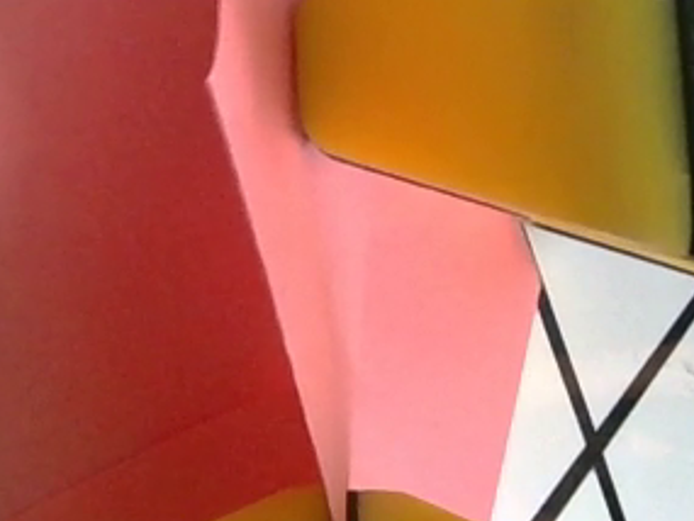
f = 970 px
- the sheet located at [290, 210] z-depth: 8.5 centimetres
- point [553, 502] depth value: 15.3 centimetres
- point [524, 463] range from camera: 14.8 centimetres
